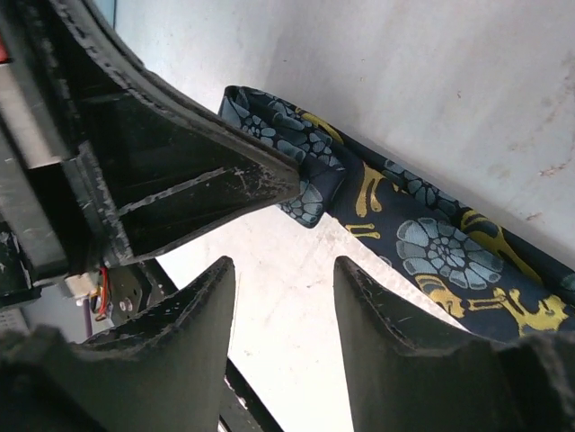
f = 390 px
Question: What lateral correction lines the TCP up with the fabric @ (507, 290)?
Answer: 8.6 centimeters right

